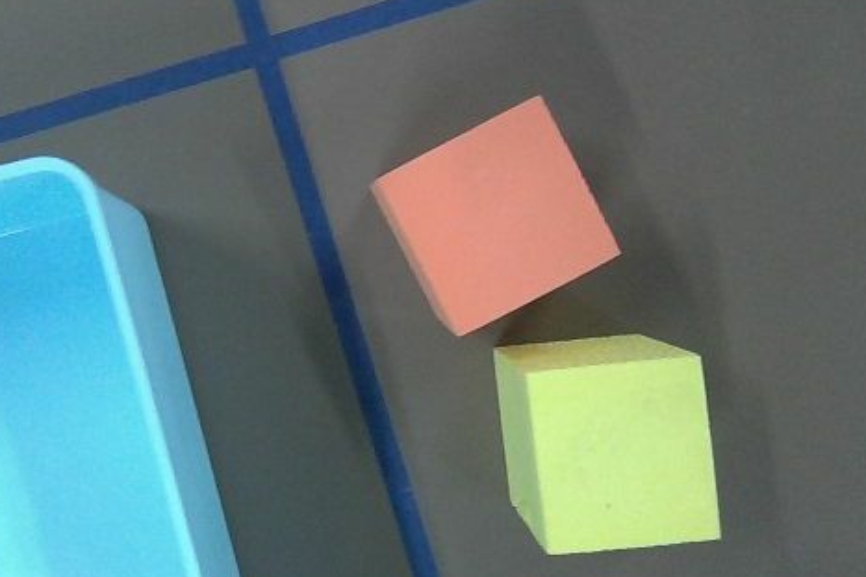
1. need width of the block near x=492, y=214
65 mm
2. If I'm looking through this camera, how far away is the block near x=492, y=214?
293 mm
